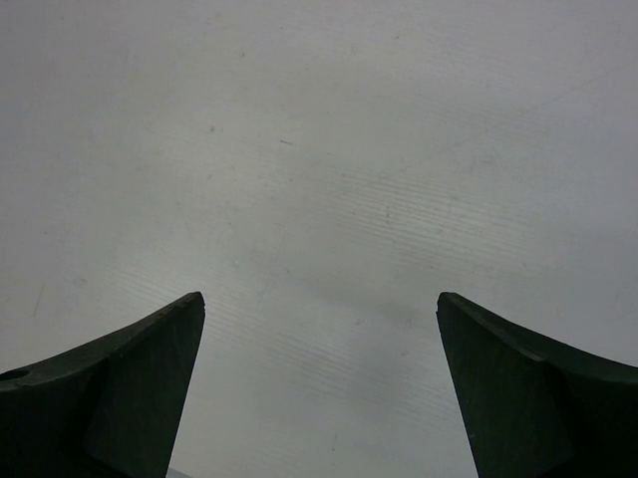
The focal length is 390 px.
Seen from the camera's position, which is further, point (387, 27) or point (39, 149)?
point (39, 149)

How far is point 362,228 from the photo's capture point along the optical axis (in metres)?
0.289

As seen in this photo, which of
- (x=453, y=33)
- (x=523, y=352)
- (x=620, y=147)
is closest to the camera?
(x=523, y=352)

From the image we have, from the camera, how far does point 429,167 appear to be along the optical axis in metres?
0.283

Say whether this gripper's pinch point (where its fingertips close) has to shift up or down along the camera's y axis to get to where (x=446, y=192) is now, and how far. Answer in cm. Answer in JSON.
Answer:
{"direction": "up", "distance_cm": 5.8}

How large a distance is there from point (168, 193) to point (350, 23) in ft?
0.640

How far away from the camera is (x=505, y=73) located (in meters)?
0.277

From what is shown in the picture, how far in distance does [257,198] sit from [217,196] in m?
0.033

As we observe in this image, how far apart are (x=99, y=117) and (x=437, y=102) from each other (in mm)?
278

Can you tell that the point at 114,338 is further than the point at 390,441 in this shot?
No

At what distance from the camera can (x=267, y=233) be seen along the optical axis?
30.1cm

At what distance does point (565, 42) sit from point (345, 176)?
7.07 inches

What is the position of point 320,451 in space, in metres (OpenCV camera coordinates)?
(-0.002, 0.154, 0.286)

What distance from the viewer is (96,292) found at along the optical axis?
32.3 cm

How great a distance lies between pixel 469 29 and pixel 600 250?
0.181 metres

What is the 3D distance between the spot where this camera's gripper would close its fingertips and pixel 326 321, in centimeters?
14.5

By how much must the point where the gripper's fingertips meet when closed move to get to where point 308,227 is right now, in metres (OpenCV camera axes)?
(-0.010, -0.034, 0.147)

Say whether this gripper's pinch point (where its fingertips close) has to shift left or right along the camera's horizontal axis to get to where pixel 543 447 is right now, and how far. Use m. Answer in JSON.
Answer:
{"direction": "right", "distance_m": 0.047}

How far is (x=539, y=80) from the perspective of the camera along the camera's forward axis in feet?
0.895

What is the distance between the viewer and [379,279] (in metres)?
0.285

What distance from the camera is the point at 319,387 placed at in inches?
11.34

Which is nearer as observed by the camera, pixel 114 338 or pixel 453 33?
pixel 114 338

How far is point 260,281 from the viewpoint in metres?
0.300

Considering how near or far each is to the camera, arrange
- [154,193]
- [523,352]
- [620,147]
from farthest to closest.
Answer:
[154,193] → [620,147] → [523,352]

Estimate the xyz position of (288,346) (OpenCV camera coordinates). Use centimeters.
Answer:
(-2.6, 7.8, 29.3)

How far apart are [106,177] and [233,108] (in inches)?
4.88

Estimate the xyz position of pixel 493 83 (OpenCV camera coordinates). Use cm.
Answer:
(12.2, -11.4, 27.8)
